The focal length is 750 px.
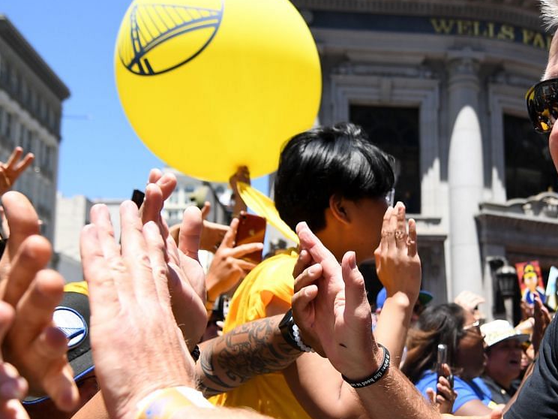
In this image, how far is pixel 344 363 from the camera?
1940mm

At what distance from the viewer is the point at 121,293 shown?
140 centimetres

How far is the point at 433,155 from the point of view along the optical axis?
21.9 meters

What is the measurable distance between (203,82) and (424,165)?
1897 centimetres

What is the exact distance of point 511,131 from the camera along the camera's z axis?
75.8ft

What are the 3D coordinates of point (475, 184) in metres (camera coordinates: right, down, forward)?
(5.64, -0.72, 21.14)

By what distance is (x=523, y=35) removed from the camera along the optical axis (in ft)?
76.7

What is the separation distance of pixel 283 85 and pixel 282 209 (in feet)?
2.99

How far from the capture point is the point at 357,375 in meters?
1.94

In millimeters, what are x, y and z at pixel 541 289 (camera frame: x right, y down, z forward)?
(1878, 562, 5134)

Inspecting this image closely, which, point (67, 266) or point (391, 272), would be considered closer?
point (391, 272)

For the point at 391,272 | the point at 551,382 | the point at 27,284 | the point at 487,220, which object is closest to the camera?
the point at 27,284

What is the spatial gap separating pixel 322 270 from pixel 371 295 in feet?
4.96

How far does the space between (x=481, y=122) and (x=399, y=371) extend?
2133 cm

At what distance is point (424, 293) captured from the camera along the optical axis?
413 centimetres

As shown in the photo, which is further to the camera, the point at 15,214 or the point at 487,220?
the point at 487,220

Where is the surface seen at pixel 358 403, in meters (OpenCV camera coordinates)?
(0.25, 0.61, 2.27)

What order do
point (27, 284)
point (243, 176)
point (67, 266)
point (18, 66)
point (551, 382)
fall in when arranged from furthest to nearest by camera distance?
point (18, 66) > point (67, 266) > point (243, 176) > point (551, 382) > point (27, 284)

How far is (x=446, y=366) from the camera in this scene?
390 cm

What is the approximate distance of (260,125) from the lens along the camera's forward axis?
3.69 meters

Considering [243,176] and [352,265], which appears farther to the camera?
[243,176]

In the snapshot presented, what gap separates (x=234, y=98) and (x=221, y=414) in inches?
98.2

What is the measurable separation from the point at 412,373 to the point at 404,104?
1921 centimetres
